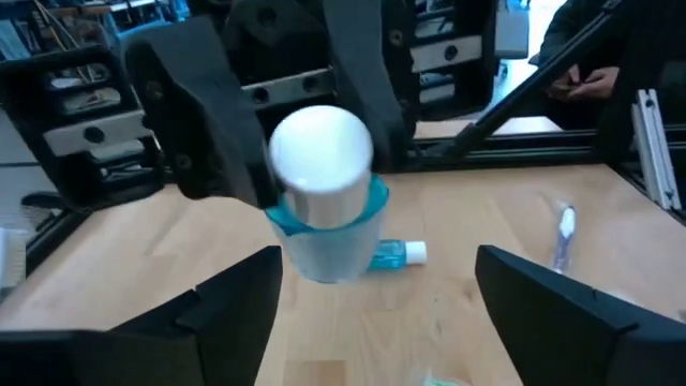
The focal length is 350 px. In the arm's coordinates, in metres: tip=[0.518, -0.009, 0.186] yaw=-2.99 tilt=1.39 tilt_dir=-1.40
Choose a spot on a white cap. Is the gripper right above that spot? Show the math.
White cap: pixel (321, 204)
Spot straight below the gripper: (377, 256)
Gap right in the picture ≈ -0.013 m
Gap up in the picture ≈ -0.020 m (measured in the arm's xy plane; from this camera angle, the point appears above the landing spot)
Picture right, in the arm's axes = (cos(yaw), sin(yaw)) = (cos(-2.99), sin(-2.99)) = (-0.989, -0.151)
Picture up, in the arm's axes = (-sin(yaw), cos(yaw)) = (0.151, -0.989)
Move = gap right × picture right + gap up × picture up = -0.013 × (-0.989, -0.151) + (-0.020) × (0.151, -0.989) = (0.010, 0.022) m
New position = tip + move = (0.518, -0.009) + (0.010, 0.022) = (0.528, 0.013) m
Length of the move = √(0.010² + 0.022²) = 0.024 m
Lined up (within 0.02 m)? 0.024 ≥ 0.02, so no
